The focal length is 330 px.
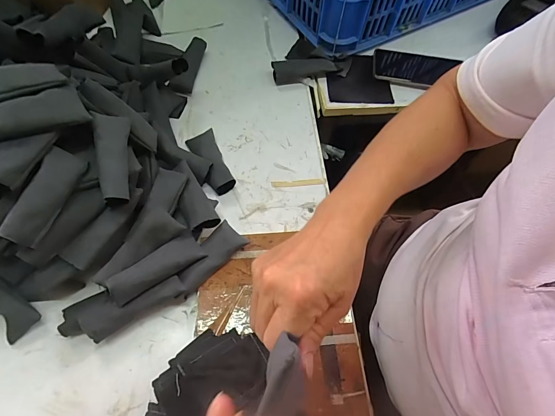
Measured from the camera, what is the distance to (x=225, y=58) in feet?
1.903

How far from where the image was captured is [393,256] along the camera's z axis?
436 mm

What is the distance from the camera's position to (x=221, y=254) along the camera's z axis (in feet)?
1.277

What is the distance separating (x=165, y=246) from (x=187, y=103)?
0.263m

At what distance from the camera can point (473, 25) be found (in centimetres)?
64.5

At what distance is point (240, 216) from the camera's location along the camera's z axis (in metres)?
0.448

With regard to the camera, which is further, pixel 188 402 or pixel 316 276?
pixel 188 402

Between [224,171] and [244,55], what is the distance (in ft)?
0.833

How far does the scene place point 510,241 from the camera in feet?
0.742

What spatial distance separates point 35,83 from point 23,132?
51 millimetres

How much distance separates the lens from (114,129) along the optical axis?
372mm

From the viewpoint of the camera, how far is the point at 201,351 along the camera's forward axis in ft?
1.165

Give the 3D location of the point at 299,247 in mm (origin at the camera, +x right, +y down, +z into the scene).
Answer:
(15, 28, 232)

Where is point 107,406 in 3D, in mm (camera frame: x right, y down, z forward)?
(-176, 206, 342)

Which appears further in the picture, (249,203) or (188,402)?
(249,203)

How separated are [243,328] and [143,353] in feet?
0.376

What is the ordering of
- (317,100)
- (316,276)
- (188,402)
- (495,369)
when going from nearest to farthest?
(316,276), (495,369), (188,402), (317,100)

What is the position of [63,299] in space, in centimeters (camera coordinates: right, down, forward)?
(-25.2, 10.8, 38.8)

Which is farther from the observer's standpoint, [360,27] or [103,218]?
[360,27]

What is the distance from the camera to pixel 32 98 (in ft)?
1.052

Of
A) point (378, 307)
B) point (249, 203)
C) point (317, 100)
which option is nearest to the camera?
point (378, 307)

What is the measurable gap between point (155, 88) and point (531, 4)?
2.247 feet

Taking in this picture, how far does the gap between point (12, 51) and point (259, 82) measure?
0.336m
